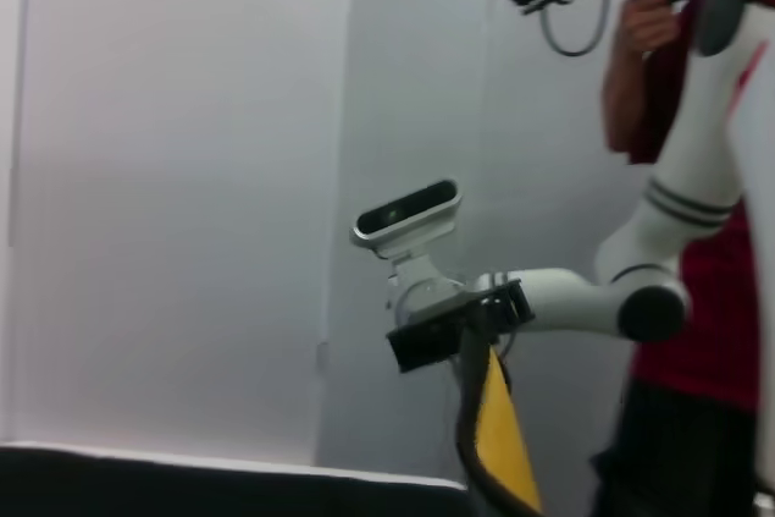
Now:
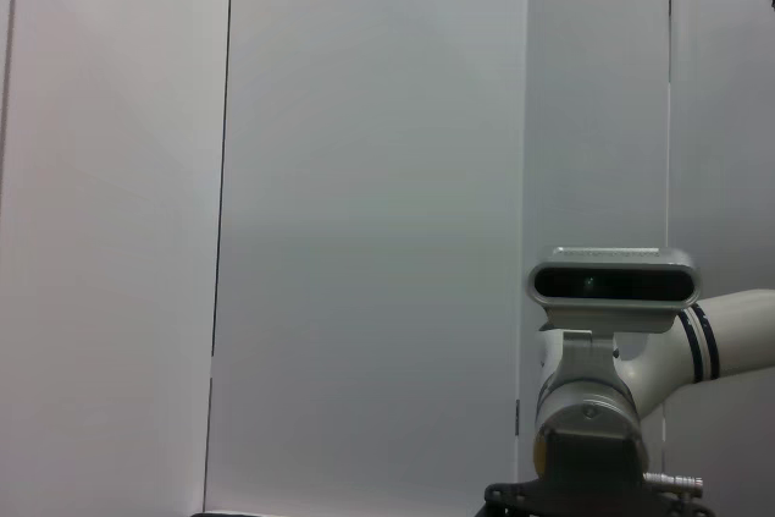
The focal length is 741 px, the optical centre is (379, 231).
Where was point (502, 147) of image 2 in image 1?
[318, 107]
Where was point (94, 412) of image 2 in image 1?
out of view
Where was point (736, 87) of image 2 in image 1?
[531, 70]
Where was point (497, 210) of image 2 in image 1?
[310, 169]
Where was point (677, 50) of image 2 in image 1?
[485, 30]
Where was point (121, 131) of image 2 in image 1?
out of view
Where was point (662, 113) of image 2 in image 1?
[466, 88]
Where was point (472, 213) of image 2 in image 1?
[286, 170]
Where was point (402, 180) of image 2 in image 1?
[216, 132]
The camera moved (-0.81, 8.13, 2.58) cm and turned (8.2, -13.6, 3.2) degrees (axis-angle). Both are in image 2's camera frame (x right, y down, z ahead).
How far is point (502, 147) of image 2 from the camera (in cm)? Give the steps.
Same point in image 1: (318, 107)
Lens distortion: small
Without the rotation = (318, 107) rotated by (-8.2, 13.6, -3.2) degrees = (491, 213)
Parallax in y = 213 - 147 = 66 px
Pixels from centre = 213 - 231 = -18 px
Depth = (focal length · move down - pixels from centre · move ahead) / parallax = (741 · 8.13 - (-18) · 2.58) / 66 = (6024.33 - (-46.44)) / 66 = 6070.77 / 66 = 92.0 cm
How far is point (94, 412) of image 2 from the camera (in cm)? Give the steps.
Same point in image 1: out of view, so can't triangulate
Depth by eye ≈ 72.0 cm
